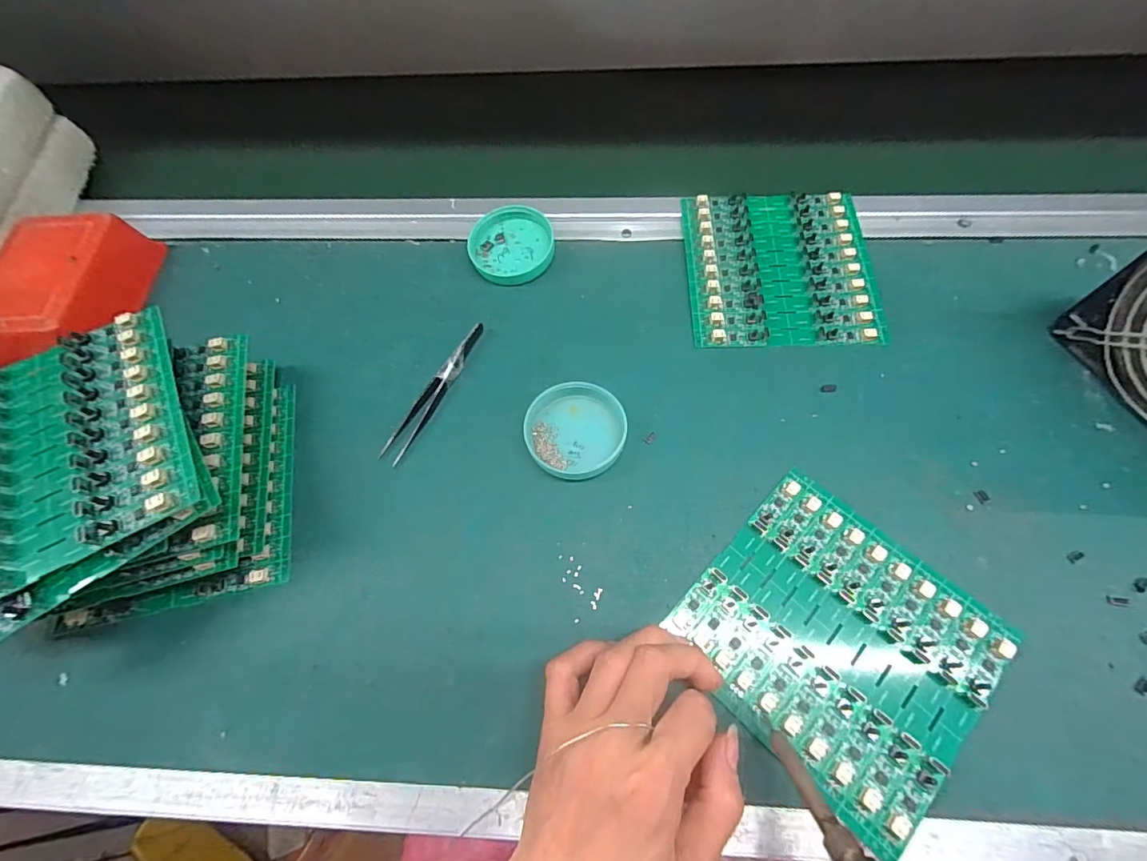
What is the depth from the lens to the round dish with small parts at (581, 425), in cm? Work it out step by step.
Opposite edges: (522, 431), (627, 431)
Actual span across the line of sight ~ 6.9 cm
Span in the image = 627 - 522 = 105 px
Focal length ~ 480 px
Depth = focal length * actual span / span in the image = 480 * 6.9 / 105 = 31.5 cm
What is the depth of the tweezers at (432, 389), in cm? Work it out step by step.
Opposite edges: (480, 323), (382, 458)
Actual span across the line of sight ~ 11.5 cm
Span in the image = sqrt((480 - 382)**2 + (458 - 323)**2) = 167 px
Depth = focal length * actual span / span in the image = 480 * 11.5 / 167 = 33.1 cm
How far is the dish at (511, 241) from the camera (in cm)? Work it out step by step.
Opposite edges: (466, 244), (555, 244)
Actual span across the line of sight ~ 7.1 cm
Span in the image = 555 - 466 = 89 px
Depth = focal length * actual span / span in the image = 480 * 7.1 / 89 = 38.3 cm
